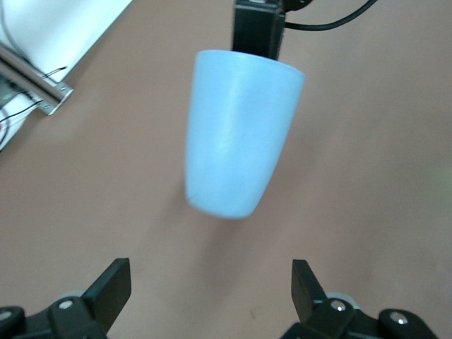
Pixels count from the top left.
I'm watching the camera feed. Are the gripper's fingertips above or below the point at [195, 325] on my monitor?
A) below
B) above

B

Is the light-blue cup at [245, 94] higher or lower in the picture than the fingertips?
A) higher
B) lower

A

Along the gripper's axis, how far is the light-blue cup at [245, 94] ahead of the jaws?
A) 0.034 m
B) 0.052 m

A

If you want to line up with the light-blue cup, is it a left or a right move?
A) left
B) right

B

